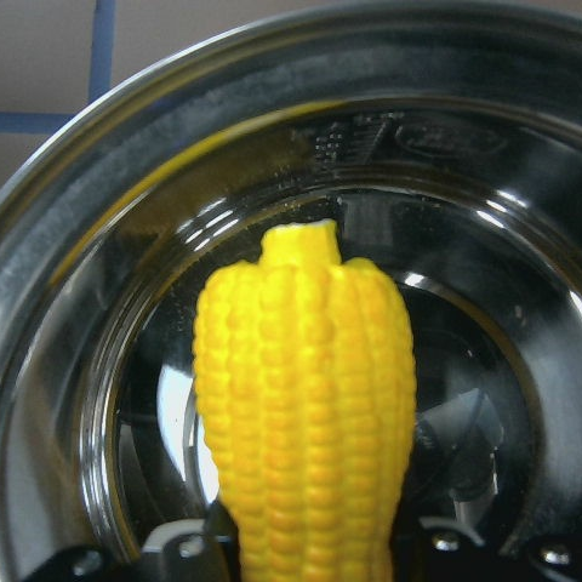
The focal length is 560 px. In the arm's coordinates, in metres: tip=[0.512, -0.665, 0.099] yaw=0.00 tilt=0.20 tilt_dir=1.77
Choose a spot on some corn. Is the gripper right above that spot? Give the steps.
Corn: at (303, 342)
Where the gripper would land: (301, 495)
Error right in the image ≈ 0.001 m
Error up in the image ≈ 0.043 m
Image right, in the arm's axes = (cos(yaw), sin(yaw)) = (cos(0.00), sin(0.00)) = (1.000, 0.000)
Image up, in the arm's axes = (-sin(yaw), cos(yaw)) = (0.000, 1.000)
Move = error right × image right + error up × image up = 0.001 × (1.000, 0.000) + 0.043 × (0.000, 1.000) = (0.001, 0.043) m
New position = tip + move = (0.512, -0.665) + (0.001, 0.043) = (0.513, -0.622) m
Length of the move = √(0.001² + 0.043²) = 0.043 m
Lined up (within 0.02 m)? 0.043 ≥ 0.02, so no
